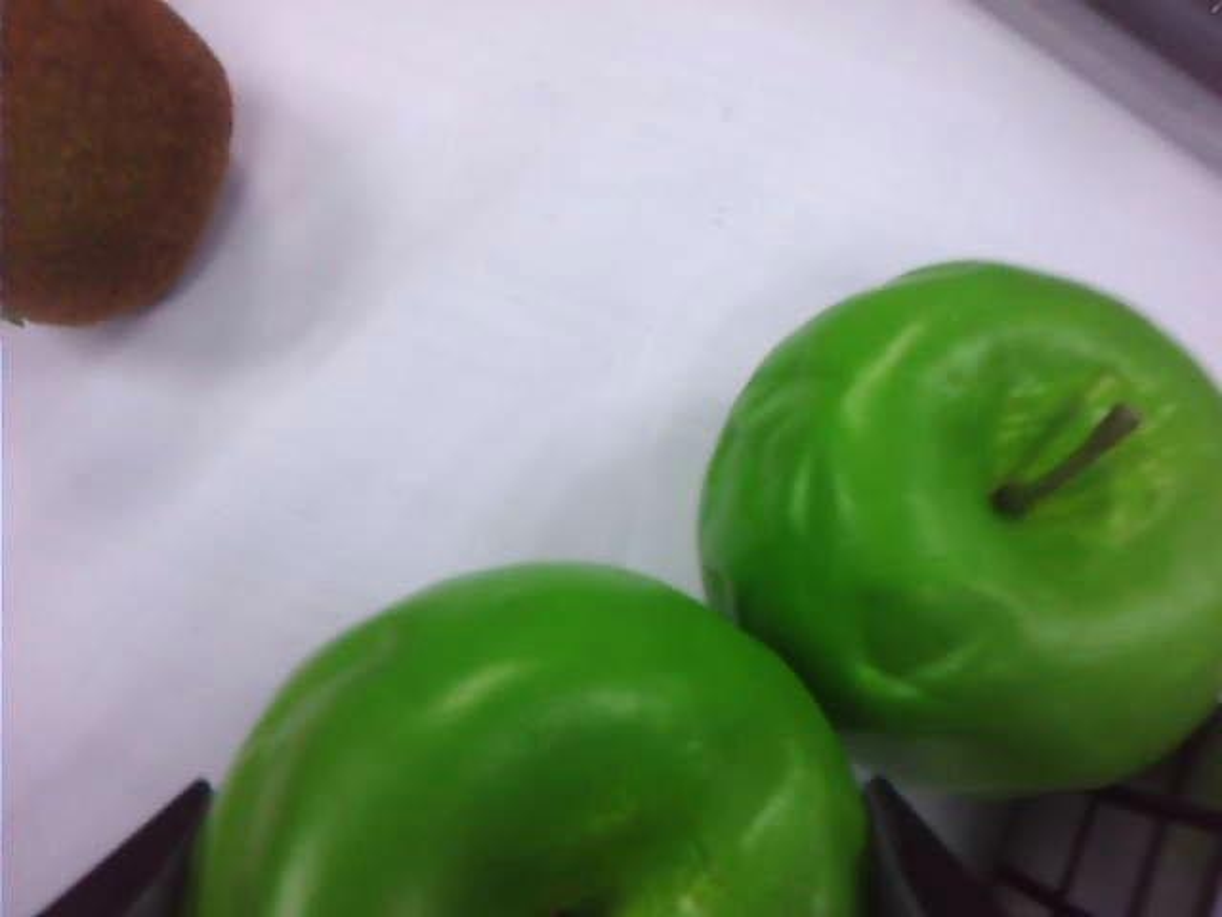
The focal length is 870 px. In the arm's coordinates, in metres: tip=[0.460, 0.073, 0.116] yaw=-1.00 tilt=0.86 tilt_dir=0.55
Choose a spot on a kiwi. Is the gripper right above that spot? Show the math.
Kiwi: at (117, 106)
Going straight down, the gripper lands at: (541, 793)
Error right in the image ≈ -0.083 m
Error up in the image ≈ 0.110 m
Image right, in the arm's axes = (cos(yaw), sin(yaw)) = (cos(-1.00), sin(-1.00)) = (0.540, -0.841)
Image up, in the arm's axes = (-sin(yaw), cos(yaw)) = (0.841, 0.540)
Move = error right * image right + error up * image up = -0.083 * (0.540, -0.841) + 0.110 * (0.841, 0.540) = (0.048, 0.129) m
Target = tip + move = (0.460, 0.073) + (0.048, 0.129) = (0.508, 0.202) m
Length of the move = sqrt(0.048^2 + 0.129^2) = 0.138 m
Lined up (within 0.02 m)? 0.138 >= 0.02, so no
